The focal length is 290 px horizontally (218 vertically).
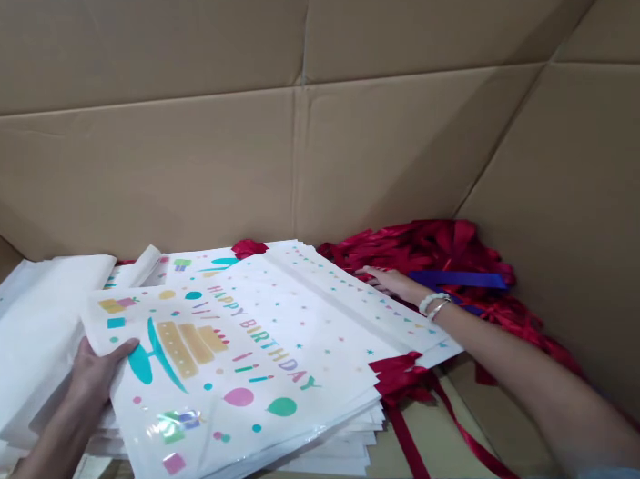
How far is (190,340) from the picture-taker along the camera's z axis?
15.28 inches

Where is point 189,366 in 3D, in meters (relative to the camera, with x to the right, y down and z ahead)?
(-0.176, 0.234, 0.340)

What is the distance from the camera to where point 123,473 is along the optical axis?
269 millimetres

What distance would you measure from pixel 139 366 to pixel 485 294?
2.071 ft

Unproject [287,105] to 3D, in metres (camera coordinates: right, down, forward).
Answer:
(-0.061, -0.294, 0.529)

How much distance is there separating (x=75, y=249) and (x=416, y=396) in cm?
81.9

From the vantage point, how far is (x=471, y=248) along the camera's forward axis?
67.0 cm

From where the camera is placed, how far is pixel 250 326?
0.47 m

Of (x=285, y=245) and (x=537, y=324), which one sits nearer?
(x=537, y=324)

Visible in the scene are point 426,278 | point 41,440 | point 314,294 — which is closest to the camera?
point 41,440

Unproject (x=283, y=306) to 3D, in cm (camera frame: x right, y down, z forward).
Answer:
(-6.4, 16.2, 50.8)

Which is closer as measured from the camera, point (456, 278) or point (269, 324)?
point (269, 324)

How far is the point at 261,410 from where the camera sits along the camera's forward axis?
0.32 metres

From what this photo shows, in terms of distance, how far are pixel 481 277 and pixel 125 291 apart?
0.67 metres

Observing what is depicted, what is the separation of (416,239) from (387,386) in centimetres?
43.1

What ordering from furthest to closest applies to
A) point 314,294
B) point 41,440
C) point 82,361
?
point 314,294 > point 82,361 > point 41,440

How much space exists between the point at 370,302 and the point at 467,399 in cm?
22.6

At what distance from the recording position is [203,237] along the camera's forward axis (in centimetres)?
67.3

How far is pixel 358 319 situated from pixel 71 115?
2.222ft

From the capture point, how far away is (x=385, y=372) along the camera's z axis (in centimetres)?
40.2

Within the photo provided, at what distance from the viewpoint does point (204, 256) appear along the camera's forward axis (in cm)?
68.0

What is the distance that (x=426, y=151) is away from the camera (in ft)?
2.06

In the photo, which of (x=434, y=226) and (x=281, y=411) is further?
(x=434, y=226)
